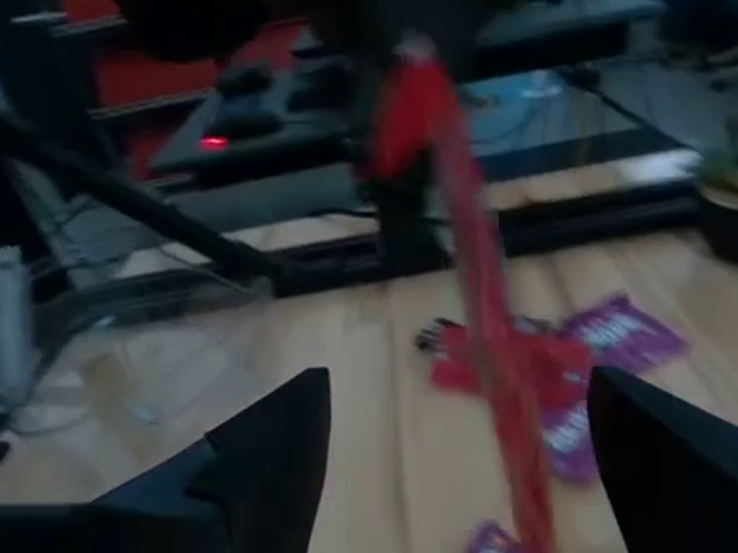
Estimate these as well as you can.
If the camera had to dodge the pale pink packet at (565, 424), which way should it dodge, right or left? Answer: left
If the purple packet at (633, 343) is the target, which direction of camera turn would correct the aim, left or right? Answer: right
Suppose the photo fades out column by column, beginning on the right. Is the purple packet at (633, 343) gone before the middle of the picture? Answer: yes
